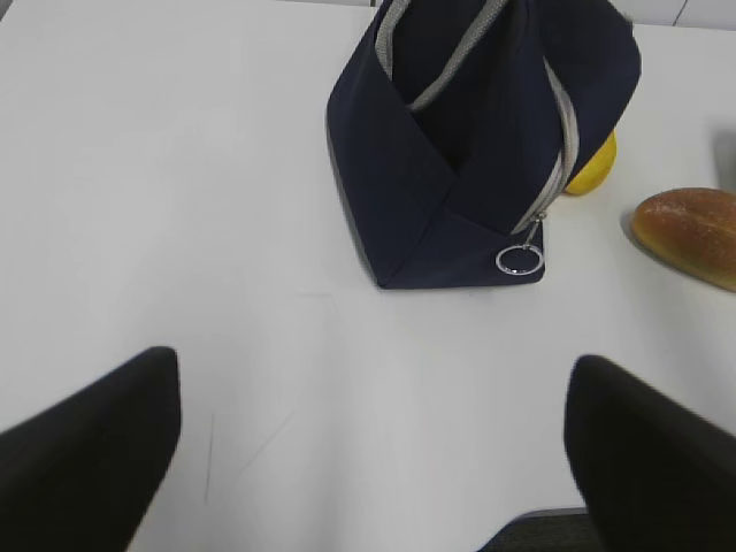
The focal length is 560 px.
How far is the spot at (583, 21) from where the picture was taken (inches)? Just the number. 12.2
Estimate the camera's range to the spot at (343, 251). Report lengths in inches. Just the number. 18.4
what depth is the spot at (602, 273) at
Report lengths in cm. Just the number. 46.9
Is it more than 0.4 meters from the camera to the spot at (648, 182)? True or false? True.
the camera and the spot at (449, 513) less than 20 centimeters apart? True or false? False.
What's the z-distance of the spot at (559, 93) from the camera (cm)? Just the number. 31.8
